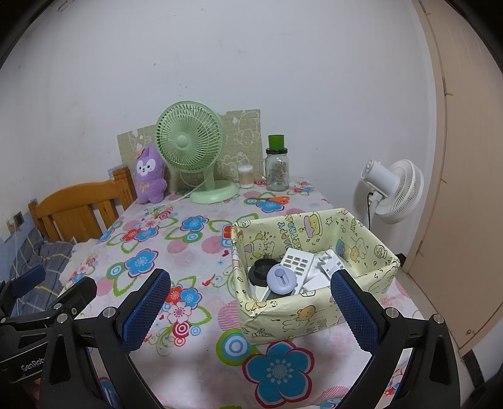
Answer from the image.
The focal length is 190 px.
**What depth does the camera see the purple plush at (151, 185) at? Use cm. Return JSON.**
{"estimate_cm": 63.1}

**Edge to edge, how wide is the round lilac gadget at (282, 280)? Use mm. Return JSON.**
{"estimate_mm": 41}

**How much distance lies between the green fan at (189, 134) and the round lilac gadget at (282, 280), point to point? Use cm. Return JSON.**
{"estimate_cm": 42.8}

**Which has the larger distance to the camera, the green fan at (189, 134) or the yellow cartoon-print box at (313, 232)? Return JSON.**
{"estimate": "green fan"}

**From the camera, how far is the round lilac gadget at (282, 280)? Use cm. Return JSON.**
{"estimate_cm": 24.0}

